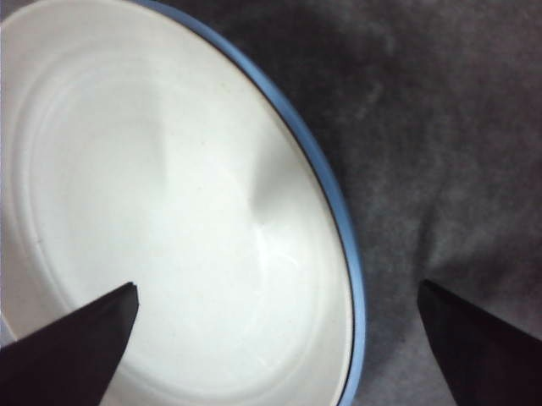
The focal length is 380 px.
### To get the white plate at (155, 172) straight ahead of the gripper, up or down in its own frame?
up

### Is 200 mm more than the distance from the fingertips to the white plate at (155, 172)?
yes

